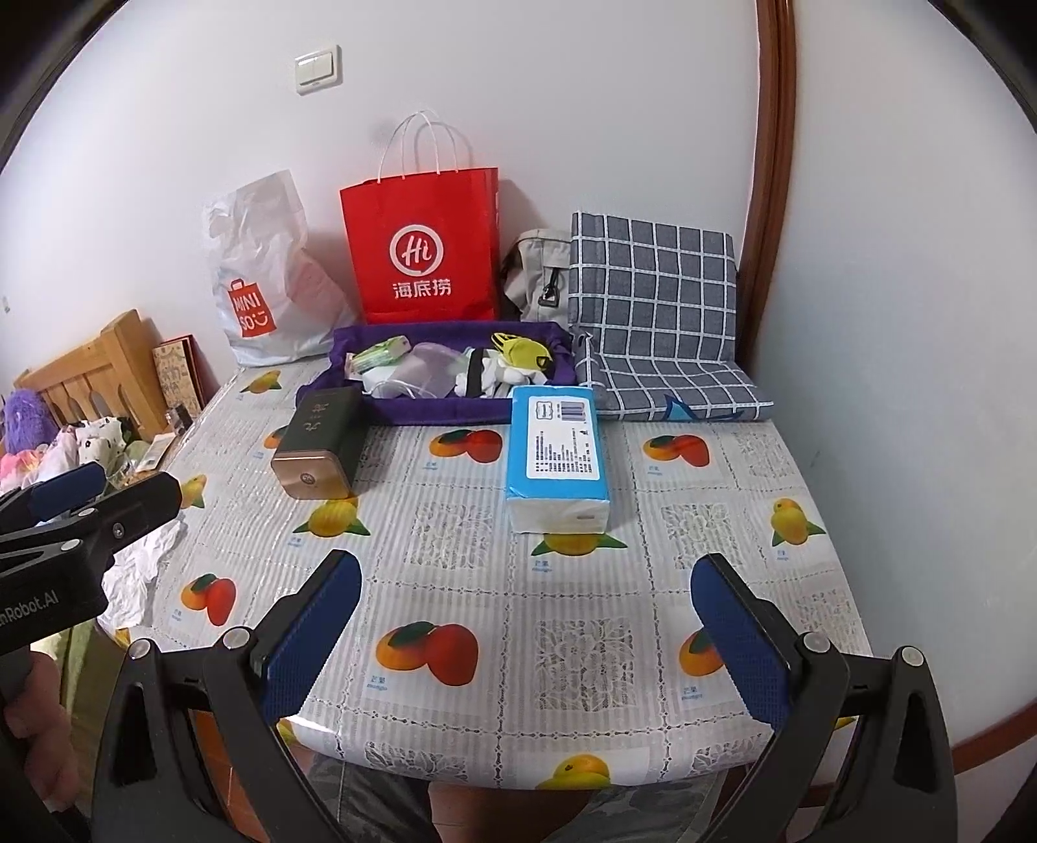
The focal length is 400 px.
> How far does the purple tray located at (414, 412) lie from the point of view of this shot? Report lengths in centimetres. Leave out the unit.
46.9
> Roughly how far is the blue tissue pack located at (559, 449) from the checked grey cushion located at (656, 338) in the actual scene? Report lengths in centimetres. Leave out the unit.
29.7
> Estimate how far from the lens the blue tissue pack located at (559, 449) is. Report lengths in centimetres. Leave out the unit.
37.1
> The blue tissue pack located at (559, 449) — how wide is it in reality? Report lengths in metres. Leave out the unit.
0.089
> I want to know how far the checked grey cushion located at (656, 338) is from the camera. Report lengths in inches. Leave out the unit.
22.1
